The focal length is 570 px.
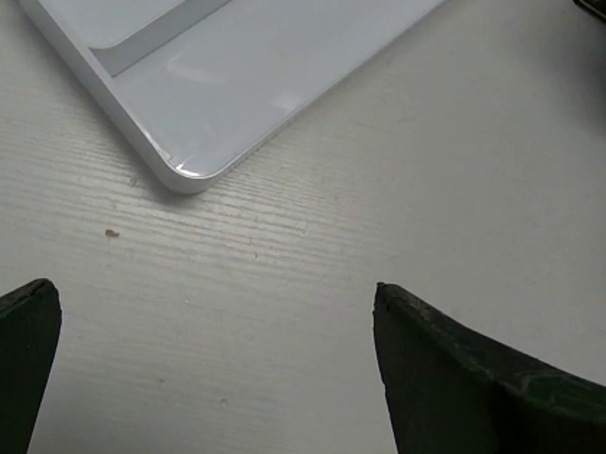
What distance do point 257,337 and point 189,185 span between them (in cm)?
9.0

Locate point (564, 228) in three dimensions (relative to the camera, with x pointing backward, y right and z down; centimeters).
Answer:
(-37.4, 16.2, 0.1)

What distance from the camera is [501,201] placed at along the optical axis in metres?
0.36

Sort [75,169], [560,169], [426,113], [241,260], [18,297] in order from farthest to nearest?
[560,169]
[426,113]
[241,260]
[75,169]
[18,297]

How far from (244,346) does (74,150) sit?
136 millimetres

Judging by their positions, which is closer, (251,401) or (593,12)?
(251,401)

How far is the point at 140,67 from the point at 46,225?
98mm

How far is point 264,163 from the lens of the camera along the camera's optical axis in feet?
1.03

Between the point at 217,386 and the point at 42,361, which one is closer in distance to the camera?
the point at 42,361

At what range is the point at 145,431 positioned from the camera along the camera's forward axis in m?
0.28

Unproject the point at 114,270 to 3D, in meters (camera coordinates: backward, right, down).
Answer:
(-0.282, -0.097, 0.022)

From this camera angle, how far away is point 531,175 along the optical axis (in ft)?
1.22

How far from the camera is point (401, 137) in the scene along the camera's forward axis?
34.4 cm

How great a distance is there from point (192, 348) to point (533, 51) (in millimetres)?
285

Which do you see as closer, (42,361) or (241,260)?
(42,361)

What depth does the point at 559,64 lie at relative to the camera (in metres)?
0.39

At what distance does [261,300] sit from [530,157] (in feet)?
0.64

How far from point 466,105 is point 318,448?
0.726ft

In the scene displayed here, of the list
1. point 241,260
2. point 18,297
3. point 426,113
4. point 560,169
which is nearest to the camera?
point 18,297

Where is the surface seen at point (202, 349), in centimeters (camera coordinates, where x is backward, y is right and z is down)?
(-29.2, -5.3, 6.4)

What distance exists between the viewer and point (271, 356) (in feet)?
0.99

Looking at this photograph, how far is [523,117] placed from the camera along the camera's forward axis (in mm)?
374

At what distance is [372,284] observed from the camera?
327 mm
